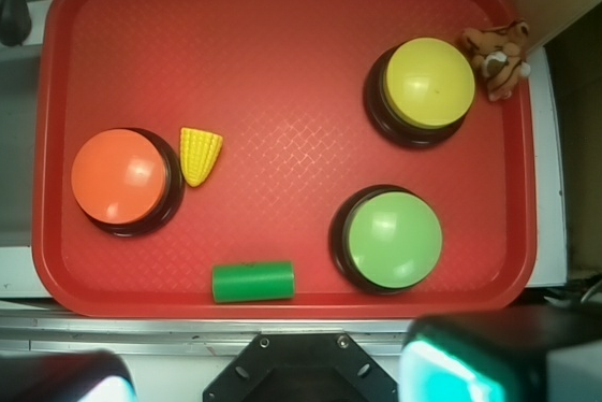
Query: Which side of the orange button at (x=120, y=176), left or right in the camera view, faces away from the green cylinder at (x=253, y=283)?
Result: left
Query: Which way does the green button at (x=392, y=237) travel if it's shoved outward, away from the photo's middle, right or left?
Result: right
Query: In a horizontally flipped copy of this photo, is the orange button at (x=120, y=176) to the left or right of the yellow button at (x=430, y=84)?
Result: right
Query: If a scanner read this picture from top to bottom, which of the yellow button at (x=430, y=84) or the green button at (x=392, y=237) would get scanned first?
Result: the yellow button
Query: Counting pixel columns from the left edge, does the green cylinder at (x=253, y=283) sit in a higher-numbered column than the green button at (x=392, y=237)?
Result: no
